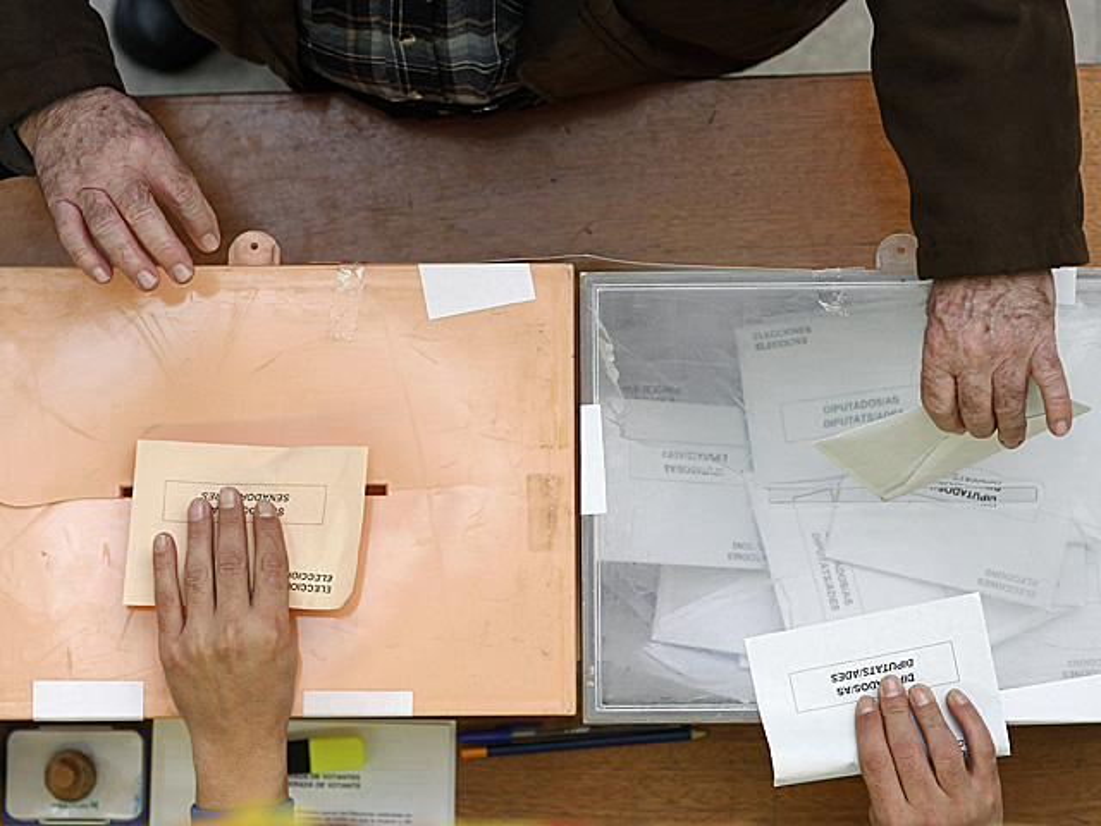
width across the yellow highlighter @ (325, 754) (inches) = 1.1
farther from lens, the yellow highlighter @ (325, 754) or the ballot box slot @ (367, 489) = yellow highlighter
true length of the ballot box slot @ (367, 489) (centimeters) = 17.9
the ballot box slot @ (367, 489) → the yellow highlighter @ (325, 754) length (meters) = 0.300
